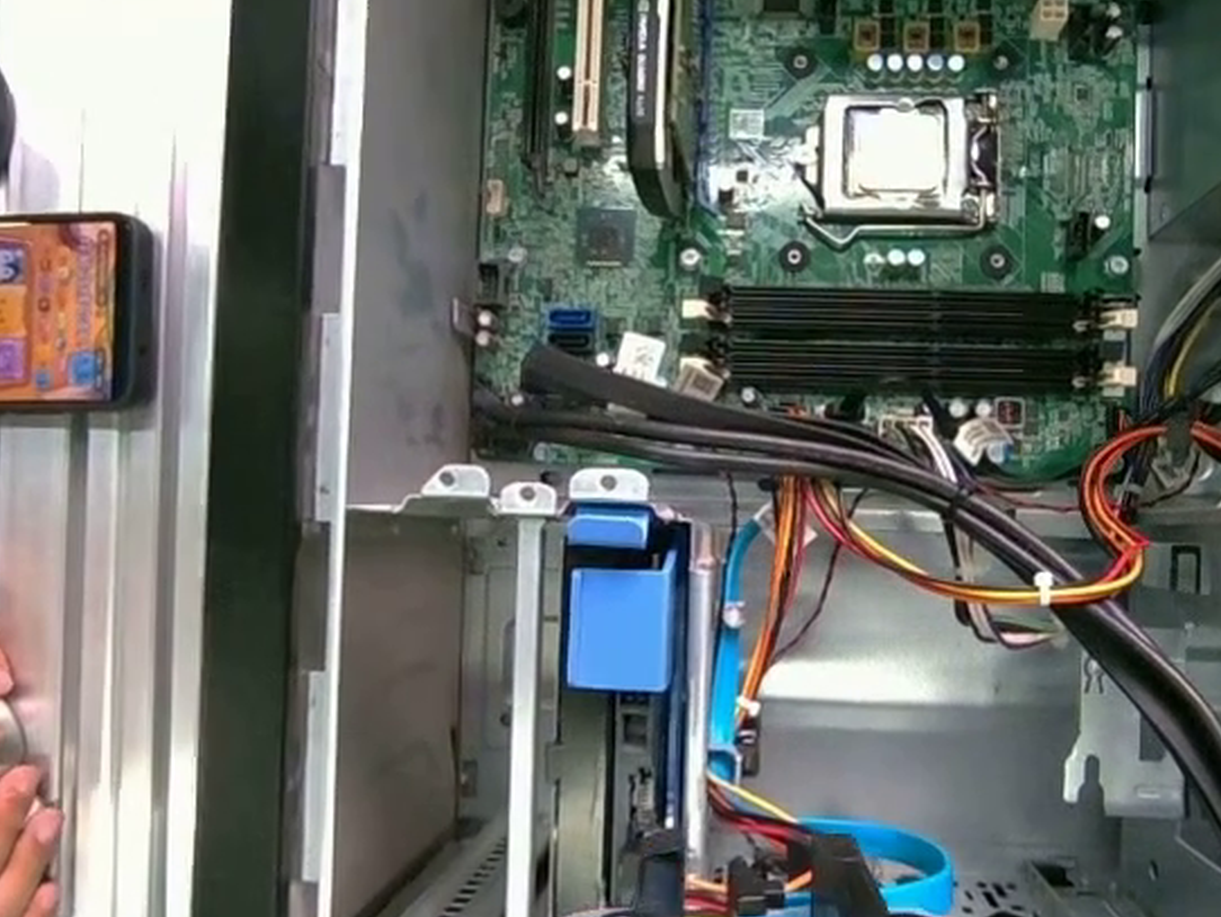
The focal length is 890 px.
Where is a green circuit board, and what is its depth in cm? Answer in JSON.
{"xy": [771, 43], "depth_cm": 33.8}
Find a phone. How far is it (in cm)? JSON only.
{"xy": [64, 278], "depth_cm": 35.6}
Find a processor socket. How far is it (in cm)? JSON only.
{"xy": [906, 161], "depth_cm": 32.7}
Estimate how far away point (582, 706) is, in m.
0.198
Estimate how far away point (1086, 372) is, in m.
0.318
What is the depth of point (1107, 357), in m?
0.308
